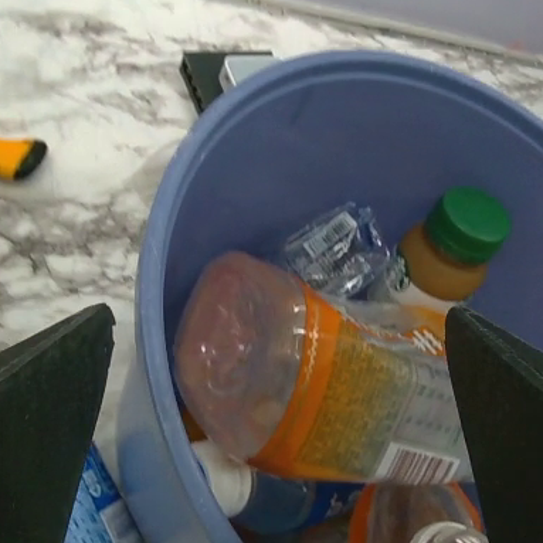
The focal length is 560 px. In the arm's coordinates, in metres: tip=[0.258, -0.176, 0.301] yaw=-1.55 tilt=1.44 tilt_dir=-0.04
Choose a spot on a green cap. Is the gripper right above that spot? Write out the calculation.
Green cap: at (448, 250)
Spot straight below the gripper: (199, 401)
Error right in the image: about 0.118 m
Error up in the image: about 0.088 m
Image right, in the arm's axes = (cos(yaw), sin(yaw)) = (cos(-1.55), sin(-1.55)) = (0.021, -1.000)
Image up, in the arm's axes = (-sin(yaw), cos(yaw)) = (1.000, 0.021)
Move = error right * image right + error up * image up = 0.118 * (0.021, -1.000) + 0.088 * (1.000, 0.021) = (0.090, -0.116) m
Goal = tip + move = (0.258, -0.176) + (0.090, -0.116) = (0.348, -0.292) m
Length of the move = sqrt(0.090^2 + (-0.116)^2) = 0.147 m
Lined up (within 0.02 m)? 0.147 >= 0.02, so no
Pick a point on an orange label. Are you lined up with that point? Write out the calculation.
Orange label: at (315, 384)
Spot straight below the gripper: (199, 401)
Error right in the image: about 0.028 m
Error up in the image: about -0.003 m
Image right, in the arm's axes = (cos(yaw), sin(yaw)) = (cos(-1.55), sin(-1.55)) = (0.021, -1.000)
Image up, in the arm's axes = (-sin(yaw), cos(yaw)) = (1.000, 0.021)
Move = error right * image right + error up * image up = 0.028 * (0.021, -1.000) + (-0.003) * (1.000, 0.021) = (-0.002, -0.028) m
Goal = tip + move = (0.258, -0.176) + (-0.002, -0.028) = (0.256, -0.204) m
Length of the move = sqrt((-0.002)^2 + (-0.028)^2) = 0.028 m
Lined up (within 0.02 m)? 0.028 >= 0.02, so no
